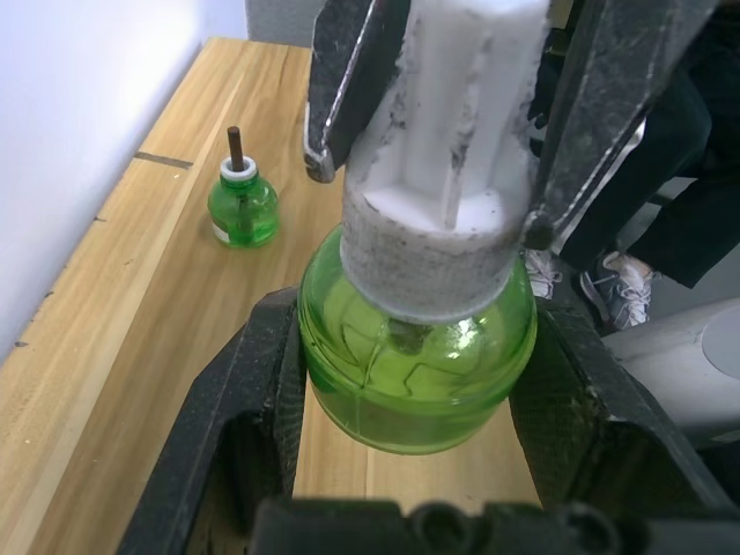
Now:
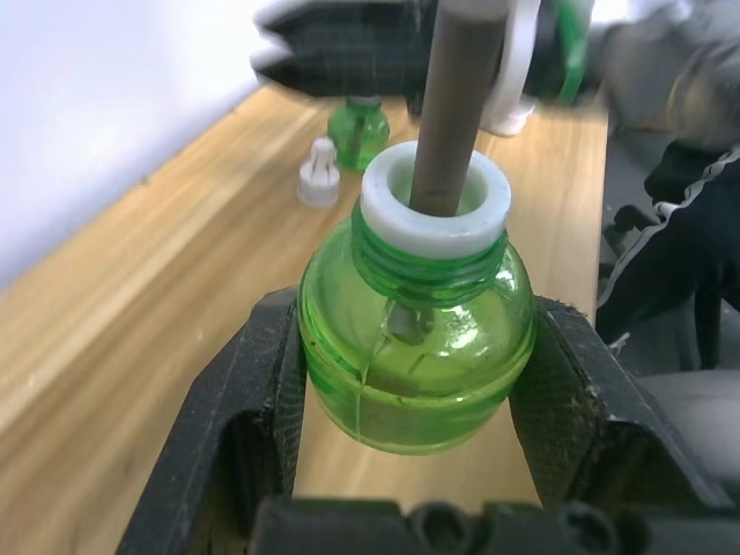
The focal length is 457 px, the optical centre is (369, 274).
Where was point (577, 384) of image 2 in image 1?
on the gripper
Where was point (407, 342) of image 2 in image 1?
moved
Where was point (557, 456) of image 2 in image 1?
on the gripper
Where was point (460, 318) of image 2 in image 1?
moved
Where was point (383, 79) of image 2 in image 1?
moved
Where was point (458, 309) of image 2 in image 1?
moved
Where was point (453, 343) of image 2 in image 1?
moved
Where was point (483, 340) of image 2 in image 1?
moved
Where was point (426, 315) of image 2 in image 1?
moved
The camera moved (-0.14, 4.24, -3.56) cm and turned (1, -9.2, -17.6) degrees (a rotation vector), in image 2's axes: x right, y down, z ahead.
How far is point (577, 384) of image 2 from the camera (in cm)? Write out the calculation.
In image 1: it moves with the camera, so can't triangulate
Depth by eye ≈ 6.5 cm
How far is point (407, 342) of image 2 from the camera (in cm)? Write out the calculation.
In image 1: it moved, so can't triangulate
Depth by eye ≈ 6.8 cm
